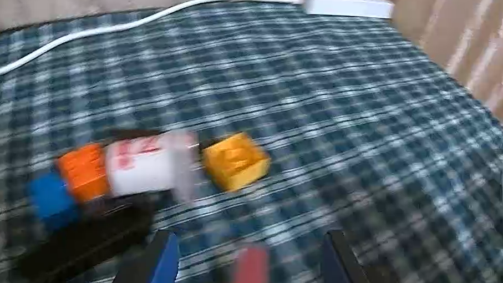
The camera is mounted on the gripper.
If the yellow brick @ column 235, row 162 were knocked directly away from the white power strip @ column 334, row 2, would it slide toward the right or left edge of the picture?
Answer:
left
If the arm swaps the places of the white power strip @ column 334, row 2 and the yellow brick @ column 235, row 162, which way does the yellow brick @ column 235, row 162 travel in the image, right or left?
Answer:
right
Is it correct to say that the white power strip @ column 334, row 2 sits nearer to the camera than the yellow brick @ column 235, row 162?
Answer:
no
